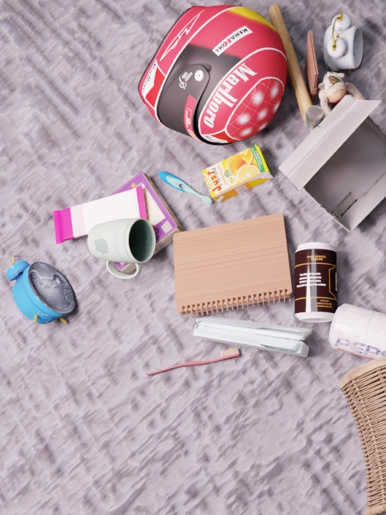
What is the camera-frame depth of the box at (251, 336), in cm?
116.0
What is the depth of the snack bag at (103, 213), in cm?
128.7
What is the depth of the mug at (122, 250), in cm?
122.7
